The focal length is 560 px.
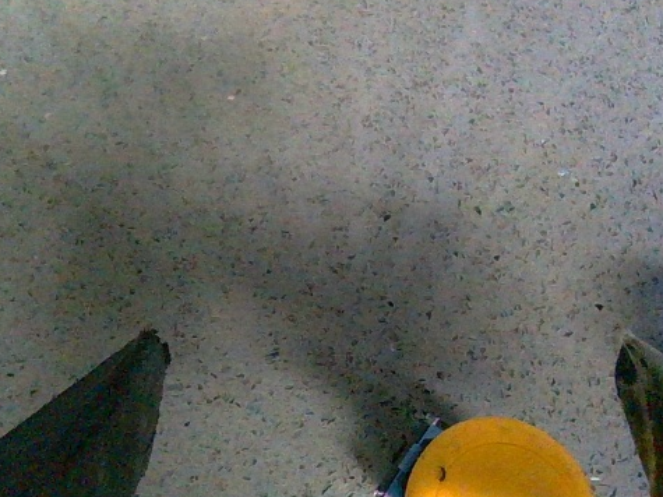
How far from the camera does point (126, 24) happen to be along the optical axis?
10.51 inches

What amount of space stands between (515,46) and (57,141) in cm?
21.0

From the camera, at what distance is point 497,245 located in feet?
0.70

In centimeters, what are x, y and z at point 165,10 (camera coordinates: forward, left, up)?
(27.0, 8.2, 11.7)

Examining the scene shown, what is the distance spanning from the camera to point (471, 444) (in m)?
0.12

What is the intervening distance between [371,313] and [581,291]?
0.08m

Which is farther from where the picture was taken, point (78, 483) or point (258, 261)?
point (258, 261)

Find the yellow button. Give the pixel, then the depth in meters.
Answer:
[503,492], 0.108 meters

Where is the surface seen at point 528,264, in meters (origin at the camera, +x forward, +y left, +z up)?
(0.210, -0.074, -0.006)

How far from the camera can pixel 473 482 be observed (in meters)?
0.11

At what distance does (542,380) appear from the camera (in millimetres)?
192

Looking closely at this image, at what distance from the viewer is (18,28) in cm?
26.9

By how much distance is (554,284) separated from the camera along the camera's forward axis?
206 millimetres

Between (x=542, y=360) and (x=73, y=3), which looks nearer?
(x=542, y=360)

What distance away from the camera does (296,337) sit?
202 millimetres

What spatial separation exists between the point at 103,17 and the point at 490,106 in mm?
190

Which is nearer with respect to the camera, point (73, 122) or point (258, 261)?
point (258, 261)

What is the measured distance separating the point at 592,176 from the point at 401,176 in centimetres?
7.8
